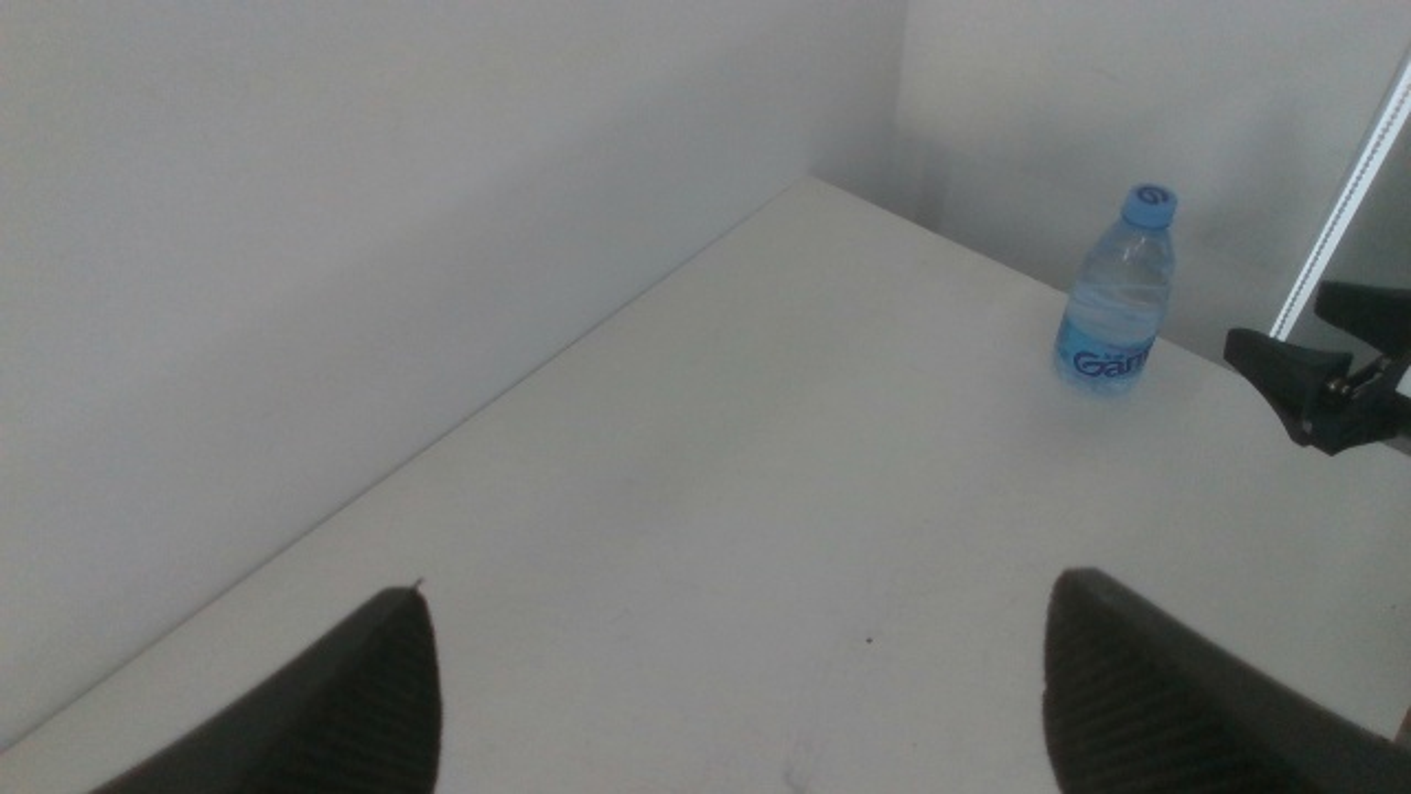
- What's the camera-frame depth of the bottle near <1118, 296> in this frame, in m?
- ~0.668 m.
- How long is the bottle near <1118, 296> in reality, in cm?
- ~15.5 cm.
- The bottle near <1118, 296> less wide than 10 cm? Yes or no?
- Yes.
